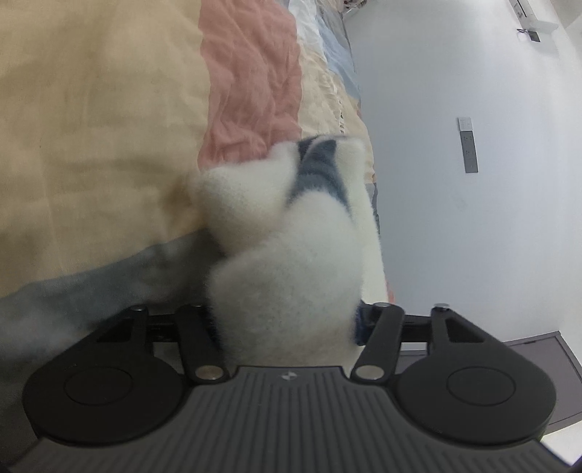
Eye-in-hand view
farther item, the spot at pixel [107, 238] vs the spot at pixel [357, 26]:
the spot at pixel [357, 26]
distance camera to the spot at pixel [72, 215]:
0.07 metres
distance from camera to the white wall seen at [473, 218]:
1.44 metres
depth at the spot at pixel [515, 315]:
1.40 metres
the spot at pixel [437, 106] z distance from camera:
1.38 metres
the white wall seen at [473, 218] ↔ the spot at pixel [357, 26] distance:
1.47 metres
